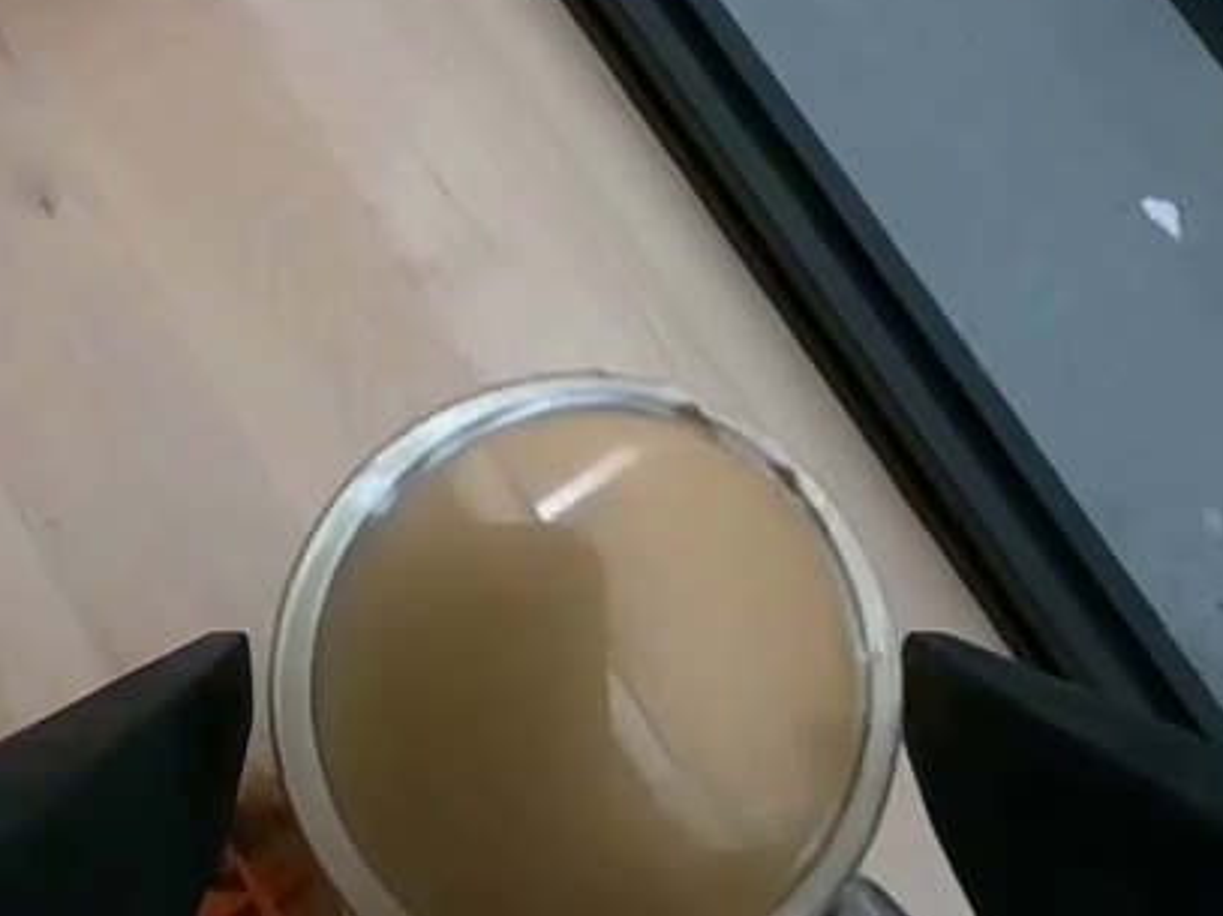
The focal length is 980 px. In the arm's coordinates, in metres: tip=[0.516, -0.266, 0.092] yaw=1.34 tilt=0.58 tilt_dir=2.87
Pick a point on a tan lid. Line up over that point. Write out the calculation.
Tan lid: at (575, 677)
Going straight down, the gripper lands at: (579, 663)
Offset right in the image ~ -0.003 m
Offset up in the image ~ -0.003 m
Image right, in the arm's axes = (cos(yaw), sin(yaw)) = (cos(1.34), sin(1.34)) = (0.229, 0.973)
Image up, in the arm's axes = (-sin(yaw), cos(yaw)) = (-0.973, 0.229)
Move = offset right * image right + offset up * image up = -0.003 * (0.229, 0.973) + (-0.003) * (-0.973, 0.229) = (0.002, -0.004) m
Goal = tip + move = (0.516, -0.266) + (0.002, -0.004) = (0.518, -0.270) m
Distance to move = sqrt(0.002**2 + (-0.004)**2) = 0.004 m
Lined up before moving (within 0.02 m)? 0.004 < 0.02, so yes
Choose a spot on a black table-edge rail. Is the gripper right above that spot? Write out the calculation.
Black table-edge rail: at (872, 433)
Going straight down, the gripper lands at: (579, 663)
Offset right in the image ~ 0.073 m
Offset up in the image ~ 0.052 m
Image right, in the arm's axes = (cos(yaw), sin(yaw)) = (cos(1.34), sin(1.34)) = (0.229, 0.973)
Image up, in the arm's axes = (-sin(yaw), cos(yaw)) = (-0.973, 0.229)
Move = offset right * image right + offset up * image up = 0.073 * (0.229, 0.973) + 0.052 * (-0.973, 0.229) = (-0.034, 0.083) m
Goal = tip + move = (0.516, -0.266) + (-0.034, 0.083) = (0.482, -0.183) m
Distance to move = sqrt((-0.034)**2 + 0.083**2) = 0.090 m
Lined up (within 0.02 m)? 0.090 >= 0.02, so no
